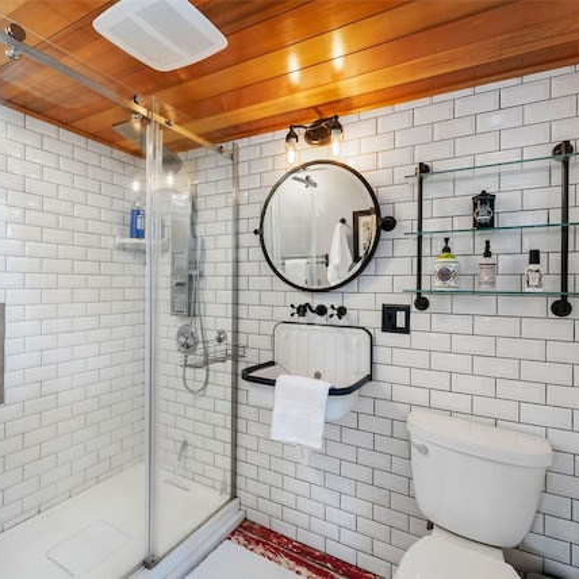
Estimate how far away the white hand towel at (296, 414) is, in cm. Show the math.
Endpoints: (315, 379), (304, 464)
Actual span ≈ 37.6 cm
Apparent span = sqrt((315 - 304)^2 + (464 - 379)^2) = 86 px
Focal length ≈ 350 px
Distance = focal length * actual span / apparent span = 350 * 37.6 / 86 = 153.0 cm
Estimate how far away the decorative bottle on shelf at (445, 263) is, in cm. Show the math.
Endpoints: (445, 237), (445, 289)
Actual span ≈ 21.9 cm
Apparent span = 289 - 237 = 52 px
Distance = focal length * actual span / apparent span = 350 * 21.9 / 52 = 147.4 cm
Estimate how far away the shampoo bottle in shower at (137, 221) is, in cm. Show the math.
Endpoints: (137, 204), (137, 239)
Actual span ≈ 19.6 cm
Apparent span = 239 - 204 = 35 px
Distance = focal length * actual span / apparent span = 350 * 19.6 / 35 = 196.0 cm
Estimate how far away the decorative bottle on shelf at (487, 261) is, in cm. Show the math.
Endpoints: (489, 239), (486, 289)
Actual span ≈ 20.0 cm
Apparent span = sqrt((489 - 486)^2 + (289 - 239)^2) = 50 px
Distance = focal length * actual span / apparent span = 350 * 20.0 / 50 = 140.0 cm
